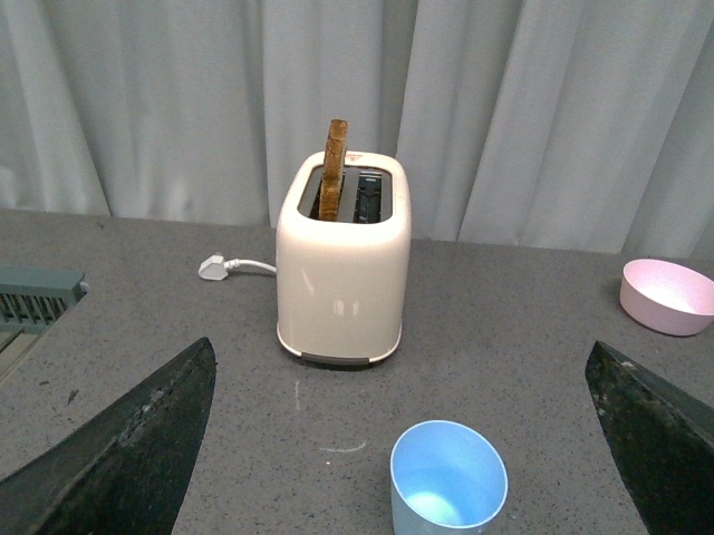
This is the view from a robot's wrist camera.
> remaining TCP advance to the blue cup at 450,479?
Estimated 0.144 meters.
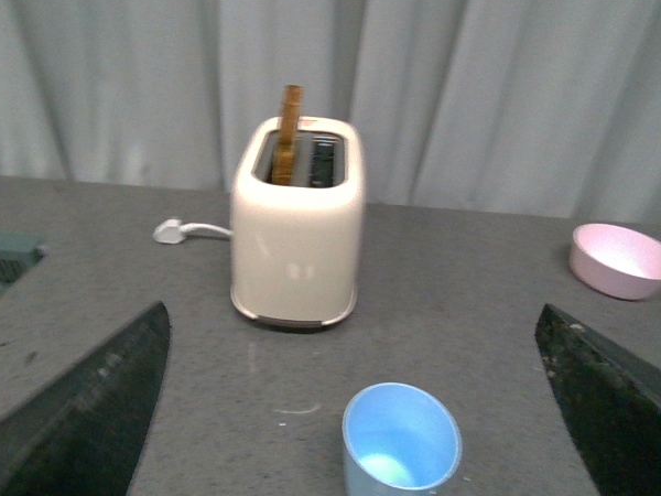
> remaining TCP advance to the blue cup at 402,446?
Estimated 0.142 meters.
